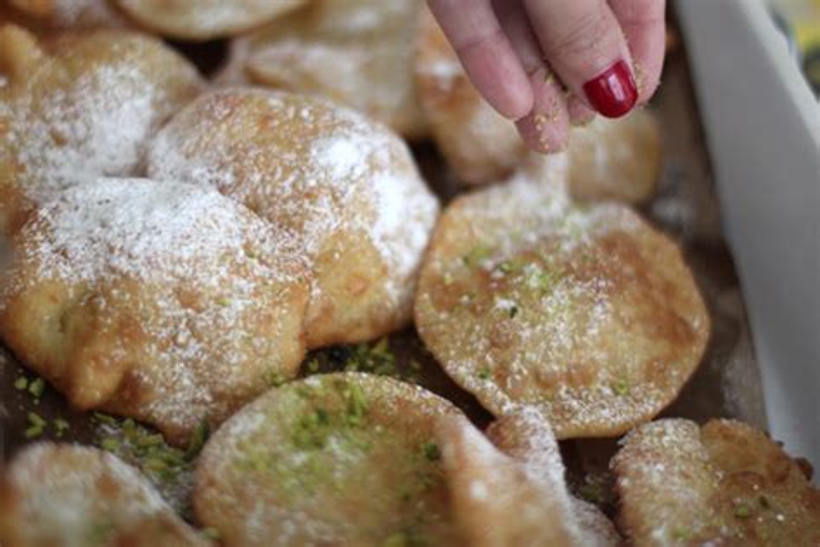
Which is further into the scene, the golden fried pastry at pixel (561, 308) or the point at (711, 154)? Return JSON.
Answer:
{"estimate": "point at (711, 154)"}
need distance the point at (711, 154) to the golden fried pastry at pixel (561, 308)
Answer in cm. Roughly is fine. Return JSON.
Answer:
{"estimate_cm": 11}
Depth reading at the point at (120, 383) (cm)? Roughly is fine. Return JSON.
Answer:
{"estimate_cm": 33}
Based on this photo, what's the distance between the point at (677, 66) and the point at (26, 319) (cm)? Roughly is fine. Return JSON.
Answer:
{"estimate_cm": 22}
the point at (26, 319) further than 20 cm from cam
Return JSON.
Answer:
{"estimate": true}
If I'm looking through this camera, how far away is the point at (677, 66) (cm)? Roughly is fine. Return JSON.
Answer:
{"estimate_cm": 46}
